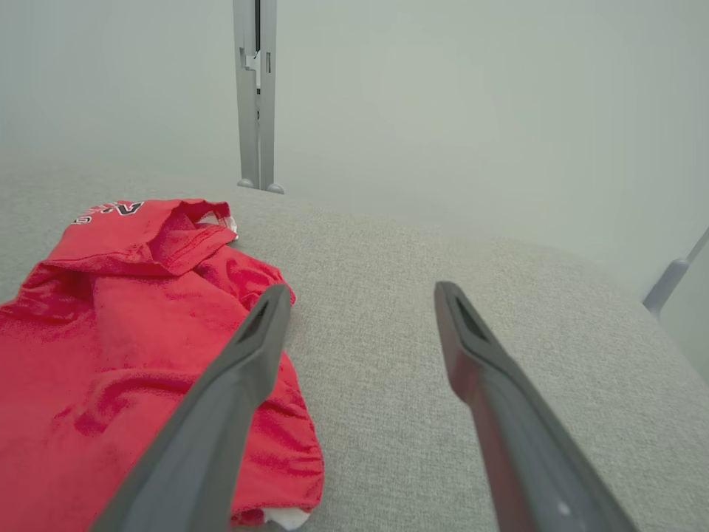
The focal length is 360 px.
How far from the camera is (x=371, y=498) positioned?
0.193 m

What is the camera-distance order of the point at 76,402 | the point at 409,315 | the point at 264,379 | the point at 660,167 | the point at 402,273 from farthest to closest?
1. the point at 660,167
2. the point at 402,273
3. the point at 409,315
4. the point at 76,402
5. the point at 264,379

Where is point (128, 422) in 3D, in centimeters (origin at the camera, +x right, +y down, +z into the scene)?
(-10.3, 7.1, 16.1)

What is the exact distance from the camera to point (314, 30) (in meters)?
0.661

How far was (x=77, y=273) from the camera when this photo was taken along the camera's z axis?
9.63 inches

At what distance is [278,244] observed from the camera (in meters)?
0.368

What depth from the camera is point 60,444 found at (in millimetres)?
168

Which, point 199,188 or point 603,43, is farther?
point 603,43

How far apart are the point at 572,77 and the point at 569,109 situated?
0.182 feet

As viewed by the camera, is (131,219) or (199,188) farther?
(199,188)

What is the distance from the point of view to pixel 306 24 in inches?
25.87

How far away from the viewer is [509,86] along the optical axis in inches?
26.61

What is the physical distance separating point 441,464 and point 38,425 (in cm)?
21.6

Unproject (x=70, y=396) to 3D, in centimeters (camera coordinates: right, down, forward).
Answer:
(-16.3, 7.5, 20.2)

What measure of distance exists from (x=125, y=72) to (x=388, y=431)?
0.874 meters

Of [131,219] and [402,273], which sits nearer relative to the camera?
[131,219]

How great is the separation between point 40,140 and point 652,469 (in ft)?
3.943

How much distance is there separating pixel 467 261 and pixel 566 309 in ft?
0.346

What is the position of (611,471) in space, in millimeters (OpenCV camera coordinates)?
(161, 128, 224)

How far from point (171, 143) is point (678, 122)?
103.2cm

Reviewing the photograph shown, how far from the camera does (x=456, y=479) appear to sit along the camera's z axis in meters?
0.206

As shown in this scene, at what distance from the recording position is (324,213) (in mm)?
457

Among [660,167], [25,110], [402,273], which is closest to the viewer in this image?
[402,273]
